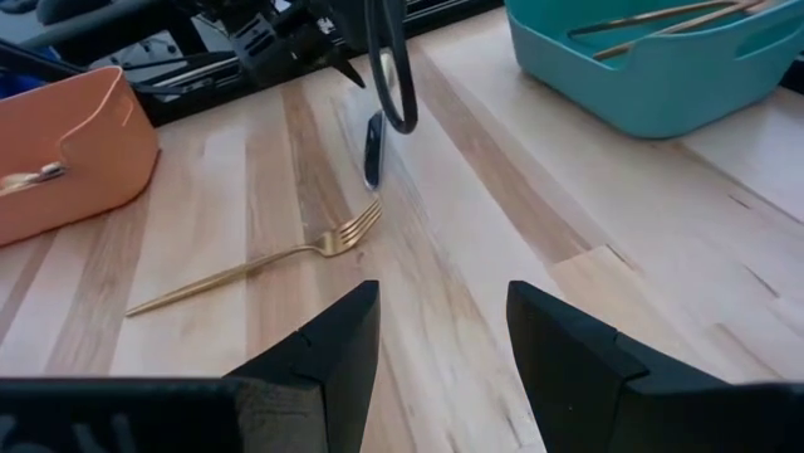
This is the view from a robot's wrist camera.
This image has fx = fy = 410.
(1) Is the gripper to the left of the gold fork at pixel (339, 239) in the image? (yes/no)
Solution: No
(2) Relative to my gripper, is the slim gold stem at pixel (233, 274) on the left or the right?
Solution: Left
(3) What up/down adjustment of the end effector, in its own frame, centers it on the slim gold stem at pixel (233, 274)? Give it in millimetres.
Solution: Down 73 millimetres
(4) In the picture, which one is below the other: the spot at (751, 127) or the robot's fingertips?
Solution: The robot's fingertips
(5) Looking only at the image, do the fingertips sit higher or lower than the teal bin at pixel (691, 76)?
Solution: Lower
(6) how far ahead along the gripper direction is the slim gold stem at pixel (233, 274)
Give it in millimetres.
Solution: Approx. 154 millimetres
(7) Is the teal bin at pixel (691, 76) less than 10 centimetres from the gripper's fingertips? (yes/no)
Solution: No
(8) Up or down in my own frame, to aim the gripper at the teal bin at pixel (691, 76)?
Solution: Up
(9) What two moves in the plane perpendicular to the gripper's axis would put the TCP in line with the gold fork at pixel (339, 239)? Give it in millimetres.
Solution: Left 57 millimetres, then down 50 millimetres
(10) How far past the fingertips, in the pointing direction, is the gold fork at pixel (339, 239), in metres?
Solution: Approx. 0.164 metres
